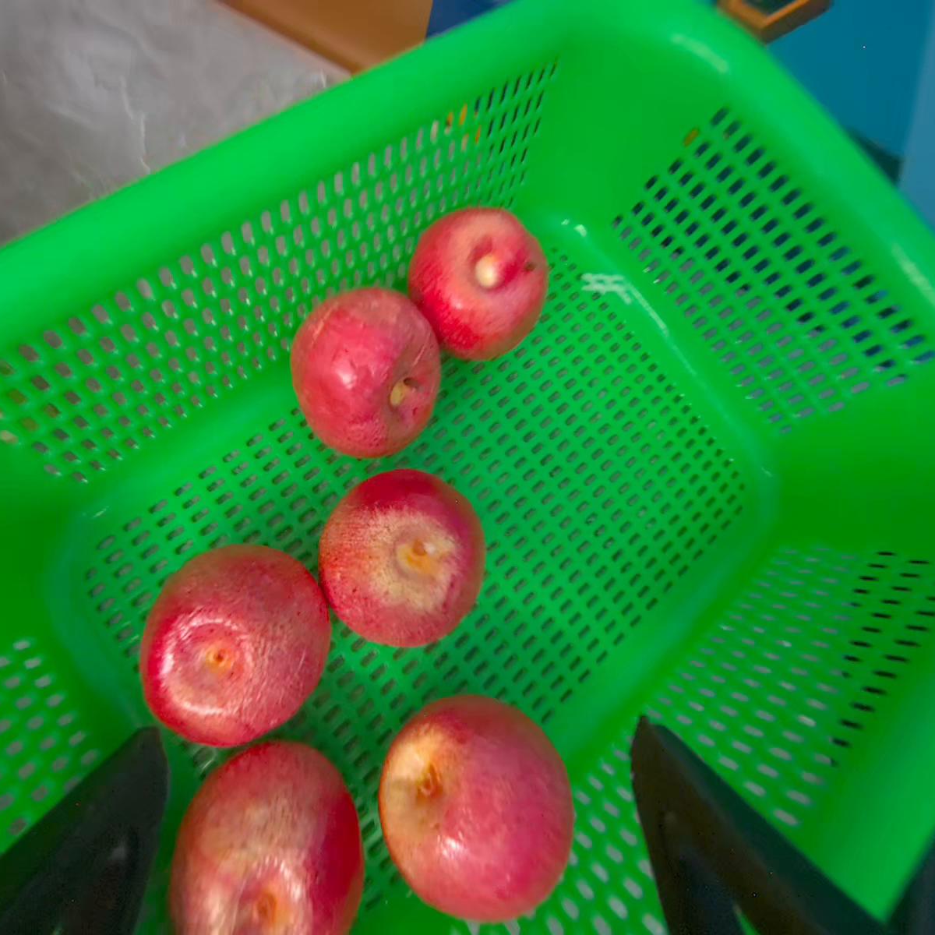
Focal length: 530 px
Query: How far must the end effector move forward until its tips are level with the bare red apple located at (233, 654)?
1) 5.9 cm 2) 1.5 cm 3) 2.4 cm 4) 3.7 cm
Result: 1
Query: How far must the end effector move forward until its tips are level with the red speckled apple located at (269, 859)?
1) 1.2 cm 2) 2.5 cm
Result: 2
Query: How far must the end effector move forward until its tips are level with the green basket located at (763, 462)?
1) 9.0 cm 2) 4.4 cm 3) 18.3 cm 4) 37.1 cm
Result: 3
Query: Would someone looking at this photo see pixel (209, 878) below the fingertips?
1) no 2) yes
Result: 2
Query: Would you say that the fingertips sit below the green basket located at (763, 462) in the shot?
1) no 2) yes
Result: 2
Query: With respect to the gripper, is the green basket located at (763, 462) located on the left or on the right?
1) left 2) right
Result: 2
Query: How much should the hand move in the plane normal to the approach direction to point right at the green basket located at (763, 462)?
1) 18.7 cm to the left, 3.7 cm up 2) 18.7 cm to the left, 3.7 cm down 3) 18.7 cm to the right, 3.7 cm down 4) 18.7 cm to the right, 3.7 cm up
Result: 3
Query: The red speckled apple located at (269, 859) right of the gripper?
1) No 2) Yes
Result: 1
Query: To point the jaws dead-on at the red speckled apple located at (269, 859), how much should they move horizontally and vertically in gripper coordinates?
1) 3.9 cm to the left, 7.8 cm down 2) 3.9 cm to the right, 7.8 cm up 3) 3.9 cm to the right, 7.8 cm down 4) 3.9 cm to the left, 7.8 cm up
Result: 1
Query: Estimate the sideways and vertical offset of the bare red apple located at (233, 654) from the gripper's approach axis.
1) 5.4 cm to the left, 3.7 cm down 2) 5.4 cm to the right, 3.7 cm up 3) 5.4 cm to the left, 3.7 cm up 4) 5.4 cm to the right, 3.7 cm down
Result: 1
